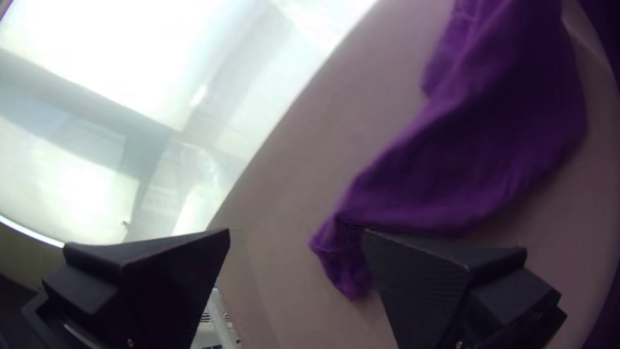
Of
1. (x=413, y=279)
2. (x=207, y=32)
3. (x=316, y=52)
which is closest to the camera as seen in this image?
(x=413, y=279)

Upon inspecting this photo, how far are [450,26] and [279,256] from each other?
458 mm

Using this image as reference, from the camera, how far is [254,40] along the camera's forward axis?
0.421 metres

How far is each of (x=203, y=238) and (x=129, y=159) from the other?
0.513 meters

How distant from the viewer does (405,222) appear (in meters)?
0.196

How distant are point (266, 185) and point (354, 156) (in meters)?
0.179

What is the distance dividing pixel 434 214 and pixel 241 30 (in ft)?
1.585

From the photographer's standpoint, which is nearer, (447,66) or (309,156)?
(447,66)

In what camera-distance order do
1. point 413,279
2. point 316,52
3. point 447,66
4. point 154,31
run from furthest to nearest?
point 316,52, point 154,31, point 447,66, point 413,279

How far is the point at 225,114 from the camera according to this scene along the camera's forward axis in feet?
1.634

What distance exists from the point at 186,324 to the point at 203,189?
22.16 inches

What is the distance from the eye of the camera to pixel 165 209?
562 mm

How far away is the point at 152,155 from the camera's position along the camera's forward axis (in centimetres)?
46.3

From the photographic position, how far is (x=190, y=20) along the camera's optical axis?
0.331 metres

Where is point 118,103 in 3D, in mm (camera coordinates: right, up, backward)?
(-380, 164, -350)

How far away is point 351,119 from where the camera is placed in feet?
1.077

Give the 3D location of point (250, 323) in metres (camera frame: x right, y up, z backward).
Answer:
(-0.079, -0.263, -0.338)

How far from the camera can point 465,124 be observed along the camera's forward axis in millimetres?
165

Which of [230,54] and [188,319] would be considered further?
[230,54]

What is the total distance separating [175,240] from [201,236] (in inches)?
0.53

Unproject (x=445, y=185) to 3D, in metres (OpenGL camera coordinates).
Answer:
(0.150, -0.007, -0.184)

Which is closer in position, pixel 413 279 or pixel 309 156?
pixel 413 279

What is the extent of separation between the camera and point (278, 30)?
0.426 meters
